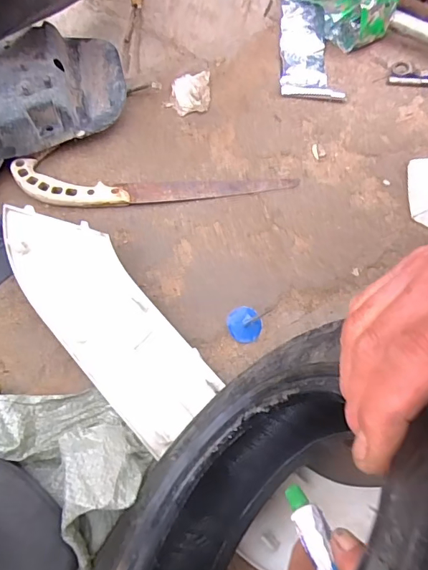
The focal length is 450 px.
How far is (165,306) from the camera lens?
513 mm

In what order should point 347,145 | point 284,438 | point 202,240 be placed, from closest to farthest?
point 284,438
point 202,240
point 347,145

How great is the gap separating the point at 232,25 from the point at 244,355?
1.694ft

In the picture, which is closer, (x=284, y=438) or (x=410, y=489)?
(x=410, y=489)

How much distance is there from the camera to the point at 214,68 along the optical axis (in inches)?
25.61

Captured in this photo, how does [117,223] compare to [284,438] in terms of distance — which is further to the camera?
[117,223]

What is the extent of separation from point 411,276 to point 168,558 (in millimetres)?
342

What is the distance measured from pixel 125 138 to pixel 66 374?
0.318 metres

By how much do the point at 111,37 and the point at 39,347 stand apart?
45.6 centimetres

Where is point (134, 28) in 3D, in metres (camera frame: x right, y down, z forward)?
(-0.120, -0.388, 0.657)

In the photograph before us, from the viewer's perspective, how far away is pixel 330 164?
0.602 m

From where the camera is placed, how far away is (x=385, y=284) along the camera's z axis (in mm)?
229

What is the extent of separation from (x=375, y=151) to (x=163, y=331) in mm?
381

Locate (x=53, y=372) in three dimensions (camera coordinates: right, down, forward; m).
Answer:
(-0.171, 0.092, 0.479)

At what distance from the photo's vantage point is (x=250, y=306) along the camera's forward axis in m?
0.518

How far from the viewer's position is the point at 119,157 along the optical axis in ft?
1.913

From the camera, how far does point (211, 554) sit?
402 mm

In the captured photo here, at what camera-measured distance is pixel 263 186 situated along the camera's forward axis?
57.7cm

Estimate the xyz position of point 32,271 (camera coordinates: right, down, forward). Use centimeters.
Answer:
(-20.0, -1.6, 49.2)

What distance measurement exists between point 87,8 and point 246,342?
554 millimetres

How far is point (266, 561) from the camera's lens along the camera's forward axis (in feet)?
1.399

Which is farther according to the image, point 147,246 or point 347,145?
point 347,145

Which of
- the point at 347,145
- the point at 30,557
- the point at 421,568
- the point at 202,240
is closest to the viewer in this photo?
the point at 421,568
